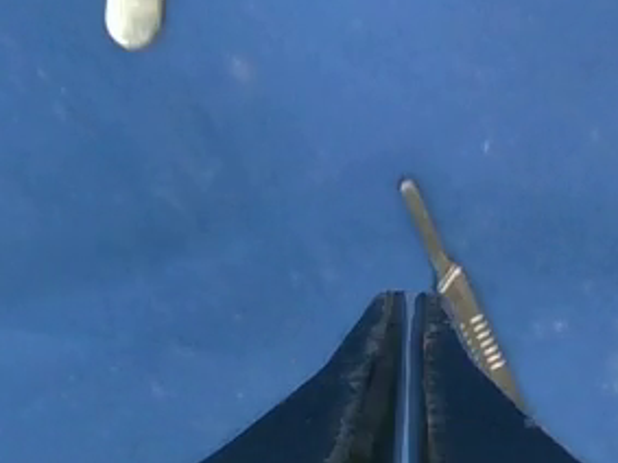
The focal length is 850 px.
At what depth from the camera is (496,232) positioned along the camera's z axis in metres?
0.219

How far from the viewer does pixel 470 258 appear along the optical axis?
222 millimetres

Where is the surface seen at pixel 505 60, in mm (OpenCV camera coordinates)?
(47, -41, 198)

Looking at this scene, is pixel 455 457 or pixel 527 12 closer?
pixel 455 457

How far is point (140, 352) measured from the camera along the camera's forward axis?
228 millimetres

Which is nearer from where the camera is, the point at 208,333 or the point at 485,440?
the point at 485,440

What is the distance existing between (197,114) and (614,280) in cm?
12.1

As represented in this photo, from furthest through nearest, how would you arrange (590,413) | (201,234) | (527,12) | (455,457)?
(590,413) → (201,234) → (527,12) → (455,457)

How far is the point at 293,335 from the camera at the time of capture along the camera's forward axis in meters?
0.229

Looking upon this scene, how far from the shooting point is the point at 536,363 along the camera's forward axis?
240 mm

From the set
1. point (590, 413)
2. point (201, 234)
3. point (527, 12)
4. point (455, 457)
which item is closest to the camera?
point (455, 457)

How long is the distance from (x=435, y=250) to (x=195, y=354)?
0.220 feet

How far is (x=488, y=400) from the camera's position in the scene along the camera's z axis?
96 mm

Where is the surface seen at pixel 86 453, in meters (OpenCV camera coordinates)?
(-0.057, 0.058, 0.241)

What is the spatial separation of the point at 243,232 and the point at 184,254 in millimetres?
15

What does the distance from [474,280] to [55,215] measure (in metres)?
0.104

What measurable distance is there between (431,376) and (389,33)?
0.110 meters

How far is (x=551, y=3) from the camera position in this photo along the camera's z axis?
19.3 cm

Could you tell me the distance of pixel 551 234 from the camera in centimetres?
22.1

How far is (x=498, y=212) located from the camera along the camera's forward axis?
21.6cm

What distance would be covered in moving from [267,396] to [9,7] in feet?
0.380

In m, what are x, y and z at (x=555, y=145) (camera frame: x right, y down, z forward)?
(0.062, -0.022, 0.209)
